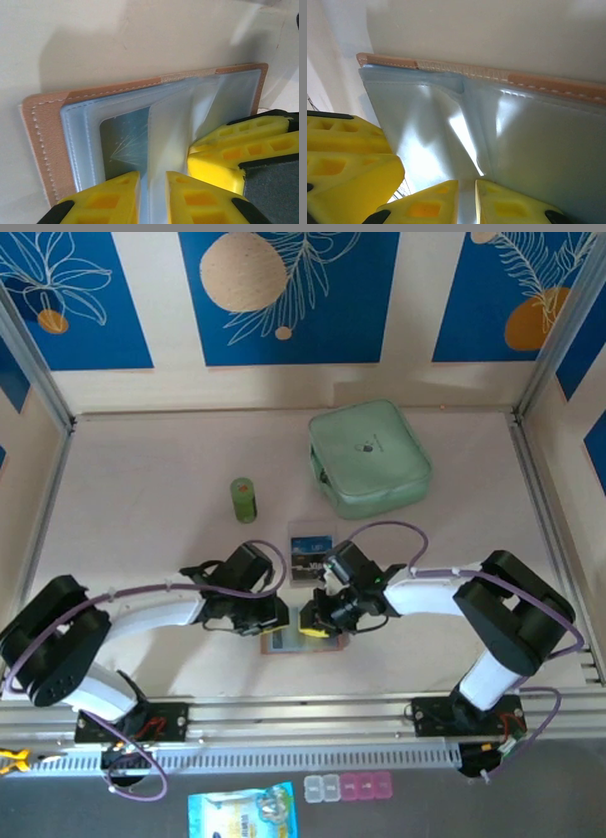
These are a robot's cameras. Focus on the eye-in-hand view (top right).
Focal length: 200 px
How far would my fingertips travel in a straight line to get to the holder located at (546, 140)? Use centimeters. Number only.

5.1

